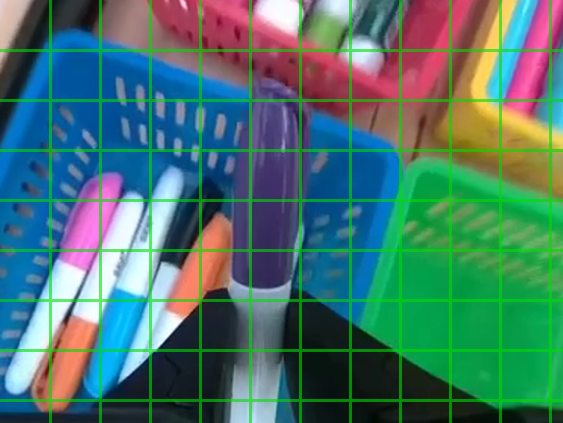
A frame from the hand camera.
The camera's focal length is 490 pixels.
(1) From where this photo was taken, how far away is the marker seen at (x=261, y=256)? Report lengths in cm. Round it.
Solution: 9
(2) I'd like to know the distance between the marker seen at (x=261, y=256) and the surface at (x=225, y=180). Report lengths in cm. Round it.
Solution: 10
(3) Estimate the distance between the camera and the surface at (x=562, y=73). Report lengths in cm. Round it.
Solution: 20
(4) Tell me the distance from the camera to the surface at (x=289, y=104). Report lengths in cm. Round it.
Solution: 9
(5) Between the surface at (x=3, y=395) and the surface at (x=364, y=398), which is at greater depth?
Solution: surface at (x=3, y=395)
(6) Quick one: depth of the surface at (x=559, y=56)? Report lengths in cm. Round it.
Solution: 20
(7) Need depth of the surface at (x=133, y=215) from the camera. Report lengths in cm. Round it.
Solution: 18
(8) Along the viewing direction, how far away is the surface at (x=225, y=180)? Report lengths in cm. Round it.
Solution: 19
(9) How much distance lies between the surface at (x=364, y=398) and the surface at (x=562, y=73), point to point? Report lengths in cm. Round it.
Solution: 18
